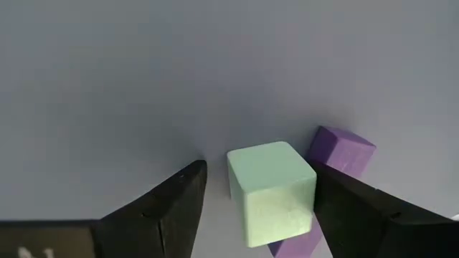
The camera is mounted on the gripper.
Seen by the camera, which item is not farther left, the light teal cube @ (272,190) or the purple block @ (341,150)? The purple block
If the camera were level and pointing due south, would the purple block @ (341,150) be toward the east or west? West
